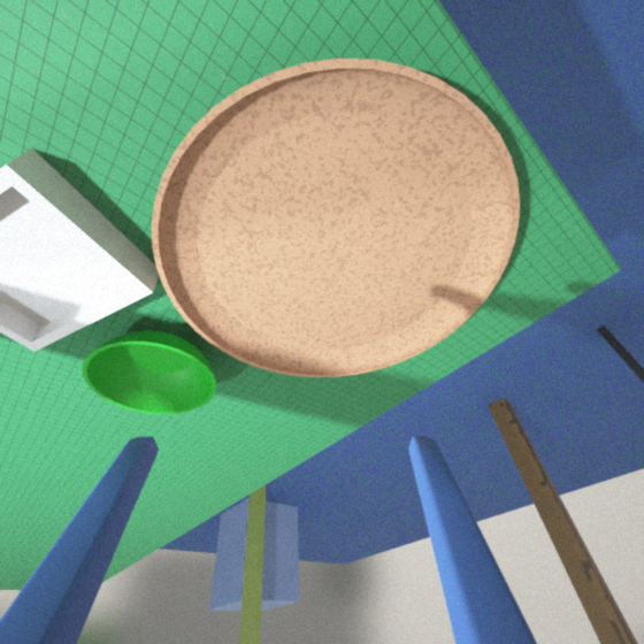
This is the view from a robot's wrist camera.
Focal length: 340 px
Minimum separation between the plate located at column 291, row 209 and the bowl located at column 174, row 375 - 1.1 cm
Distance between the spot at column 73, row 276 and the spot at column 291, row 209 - 15.0 cm
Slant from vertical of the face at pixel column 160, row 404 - 23°
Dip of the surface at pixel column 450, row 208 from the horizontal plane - 0°
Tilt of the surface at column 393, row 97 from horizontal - 20°
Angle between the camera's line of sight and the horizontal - 45°
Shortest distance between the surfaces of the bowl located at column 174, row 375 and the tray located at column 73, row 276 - 1.7 cm
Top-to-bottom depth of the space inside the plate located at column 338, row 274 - 1.2 cm
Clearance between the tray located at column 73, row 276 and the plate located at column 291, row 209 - 0.5 cm
